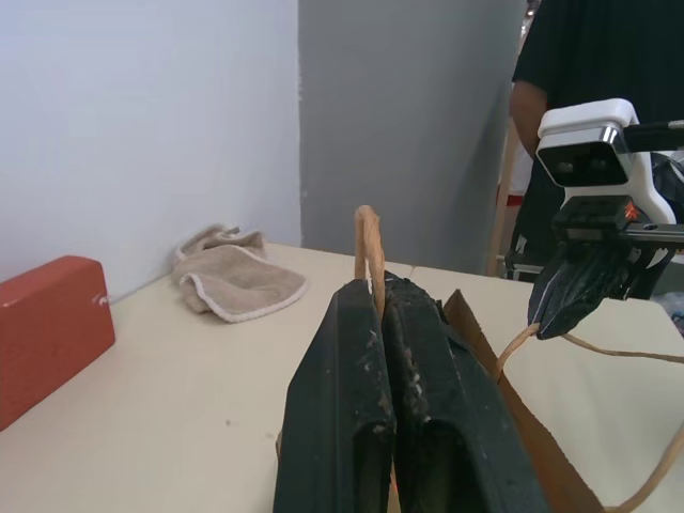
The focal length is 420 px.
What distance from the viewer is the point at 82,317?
496mm

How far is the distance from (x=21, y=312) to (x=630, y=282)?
0.522m

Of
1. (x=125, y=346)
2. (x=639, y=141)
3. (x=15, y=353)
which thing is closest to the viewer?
(x=639, y=141)

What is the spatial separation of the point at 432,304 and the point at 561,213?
21.0 cm

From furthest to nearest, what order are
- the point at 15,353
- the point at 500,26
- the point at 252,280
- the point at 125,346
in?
the point at 500,26 → the point at 252,280 → the point at 125,346 → the point at 15,353

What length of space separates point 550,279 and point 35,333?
1.599ft

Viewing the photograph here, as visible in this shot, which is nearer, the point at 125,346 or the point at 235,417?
the point at 235,417

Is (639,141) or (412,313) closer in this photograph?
(412,313)

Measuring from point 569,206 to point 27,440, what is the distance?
0.508 meters

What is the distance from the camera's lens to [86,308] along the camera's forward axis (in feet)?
1.642

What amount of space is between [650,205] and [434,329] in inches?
9.04

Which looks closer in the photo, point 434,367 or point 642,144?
point 434,367

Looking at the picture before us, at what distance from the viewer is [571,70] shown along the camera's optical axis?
2.795 ft

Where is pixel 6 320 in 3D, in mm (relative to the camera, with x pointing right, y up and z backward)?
(-328, -62, -407)

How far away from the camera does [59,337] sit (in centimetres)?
46.7

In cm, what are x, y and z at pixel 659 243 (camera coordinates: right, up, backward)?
(16.8, 0.7, -22.3)

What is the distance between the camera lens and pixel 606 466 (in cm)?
37.7

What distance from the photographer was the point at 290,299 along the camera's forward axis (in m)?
0.658

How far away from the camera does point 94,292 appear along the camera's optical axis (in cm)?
51.1

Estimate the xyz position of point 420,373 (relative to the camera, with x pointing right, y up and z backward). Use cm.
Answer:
(1.1, -1.7, -6.1)

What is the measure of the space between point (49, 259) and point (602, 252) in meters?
0.610

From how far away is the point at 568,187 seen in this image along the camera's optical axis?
25.1cm

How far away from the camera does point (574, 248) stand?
24.6 cm
